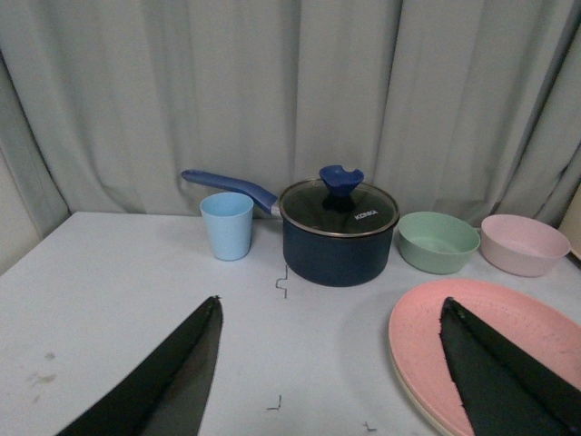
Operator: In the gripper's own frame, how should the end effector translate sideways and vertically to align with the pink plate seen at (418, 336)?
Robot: right: 137 mm, then down: 249 mm
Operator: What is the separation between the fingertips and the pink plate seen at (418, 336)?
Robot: 356 mm
